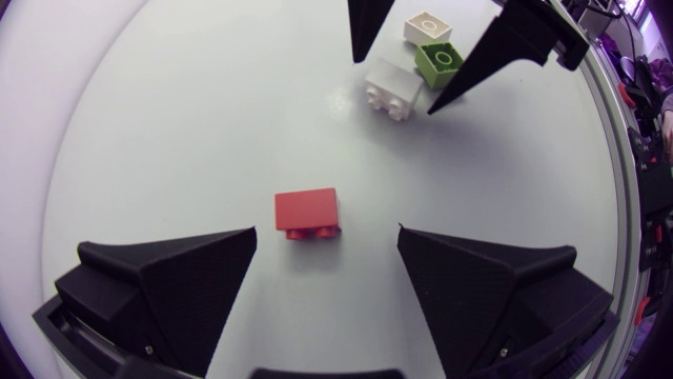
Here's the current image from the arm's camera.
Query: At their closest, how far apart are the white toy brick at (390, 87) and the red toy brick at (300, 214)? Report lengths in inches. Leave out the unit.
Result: 2.4
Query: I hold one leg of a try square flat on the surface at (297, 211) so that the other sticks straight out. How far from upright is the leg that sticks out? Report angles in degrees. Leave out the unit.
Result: 2
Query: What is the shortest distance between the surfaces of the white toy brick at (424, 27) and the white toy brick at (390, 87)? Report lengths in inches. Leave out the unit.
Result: 2.3
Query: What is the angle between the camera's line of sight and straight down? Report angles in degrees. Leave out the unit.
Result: 15
